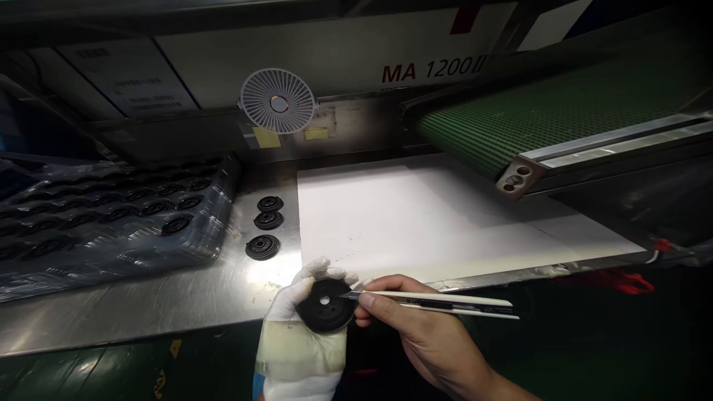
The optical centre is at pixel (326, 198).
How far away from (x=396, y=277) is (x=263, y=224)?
0.291 m

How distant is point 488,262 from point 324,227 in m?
0.292

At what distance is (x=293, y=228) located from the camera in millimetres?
382

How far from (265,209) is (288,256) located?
164 millimetres

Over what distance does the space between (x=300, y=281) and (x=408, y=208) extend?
1.050 feet

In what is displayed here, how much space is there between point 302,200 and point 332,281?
0.911 ft

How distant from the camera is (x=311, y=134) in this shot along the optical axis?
22.04 inches

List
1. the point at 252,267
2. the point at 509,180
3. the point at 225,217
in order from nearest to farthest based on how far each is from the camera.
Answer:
the point at 509,180, the point at 252,267, the point at 225,217

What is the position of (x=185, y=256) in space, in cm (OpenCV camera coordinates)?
(-24.4, 13.4, 30.2)

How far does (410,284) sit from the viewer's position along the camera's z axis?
0.188 meters

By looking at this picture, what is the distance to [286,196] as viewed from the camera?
479mm

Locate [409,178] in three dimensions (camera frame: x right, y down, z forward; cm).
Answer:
(23.6, -7.3, 49.7)

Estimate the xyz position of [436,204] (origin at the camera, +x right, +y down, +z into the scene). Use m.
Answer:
(0.258, 0.021, 0.407)

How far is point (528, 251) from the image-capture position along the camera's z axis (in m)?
0.300

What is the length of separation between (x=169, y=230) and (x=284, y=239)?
214mm

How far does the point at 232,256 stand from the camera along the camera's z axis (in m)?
0.347

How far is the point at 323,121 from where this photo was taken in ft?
1.754

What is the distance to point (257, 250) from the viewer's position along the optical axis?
0.326 metres

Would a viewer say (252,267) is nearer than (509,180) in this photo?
No

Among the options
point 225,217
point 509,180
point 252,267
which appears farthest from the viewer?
point 225,217

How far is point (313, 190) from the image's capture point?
486mm

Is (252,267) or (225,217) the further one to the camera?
(225,217)

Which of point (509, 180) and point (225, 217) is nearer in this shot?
point (509, 180)
